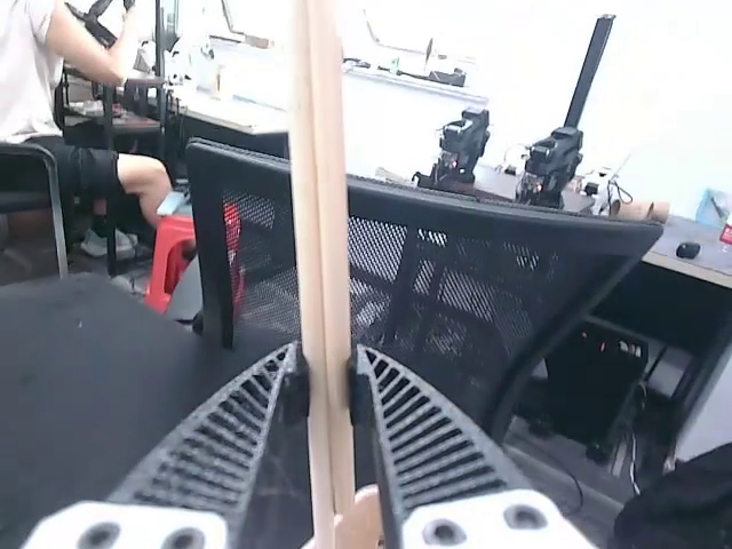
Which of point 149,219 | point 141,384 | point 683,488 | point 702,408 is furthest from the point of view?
point 149,219

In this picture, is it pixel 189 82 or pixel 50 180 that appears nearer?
pixel 50 180

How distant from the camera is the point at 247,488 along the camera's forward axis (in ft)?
0.274

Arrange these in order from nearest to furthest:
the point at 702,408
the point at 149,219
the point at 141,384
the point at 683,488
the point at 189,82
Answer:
the point at 141,384 → the point at 683,488 → the point at 702,408 → the point at 149,219 → the point at 189,82

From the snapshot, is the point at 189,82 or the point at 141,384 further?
the point at 189,82

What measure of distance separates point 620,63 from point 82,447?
2.038 metres

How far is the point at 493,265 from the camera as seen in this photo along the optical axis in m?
0.485

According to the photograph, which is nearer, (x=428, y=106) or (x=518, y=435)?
(x=518, y=435)

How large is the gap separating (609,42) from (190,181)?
1885 millimetres

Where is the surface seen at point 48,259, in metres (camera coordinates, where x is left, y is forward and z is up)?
(1.185, 1.988, 0.037)

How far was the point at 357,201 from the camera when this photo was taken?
434 millimetres

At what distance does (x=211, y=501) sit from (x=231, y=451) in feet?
0.037

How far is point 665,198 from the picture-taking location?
72.65 inches

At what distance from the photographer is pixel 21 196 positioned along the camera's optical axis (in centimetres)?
166.1

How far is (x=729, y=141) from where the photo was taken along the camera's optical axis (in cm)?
172.5

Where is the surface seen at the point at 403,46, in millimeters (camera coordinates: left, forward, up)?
(-195, 2333, 996)

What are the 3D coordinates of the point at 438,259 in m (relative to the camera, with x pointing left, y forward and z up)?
(-0.074, 0.482, 0.009)

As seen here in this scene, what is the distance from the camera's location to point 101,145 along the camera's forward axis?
2.009 m

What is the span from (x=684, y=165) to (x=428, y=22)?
1.177 m

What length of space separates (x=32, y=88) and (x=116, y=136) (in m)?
0.425

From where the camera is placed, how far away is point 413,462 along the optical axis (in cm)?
9.0

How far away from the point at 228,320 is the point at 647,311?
4.538 feet

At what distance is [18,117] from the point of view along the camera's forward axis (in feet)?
5.276
